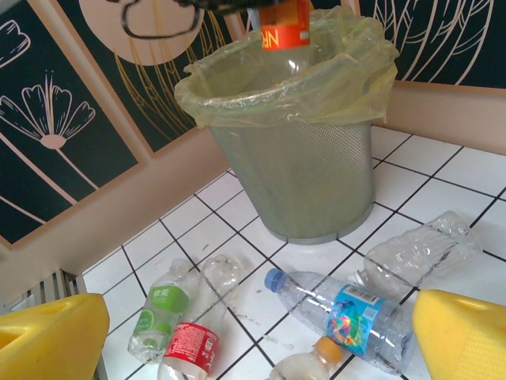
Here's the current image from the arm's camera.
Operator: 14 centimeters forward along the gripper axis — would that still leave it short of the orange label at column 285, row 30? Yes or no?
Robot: Yes
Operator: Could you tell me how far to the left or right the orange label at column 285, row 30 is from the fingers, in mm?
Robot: 32 millimeters to the right
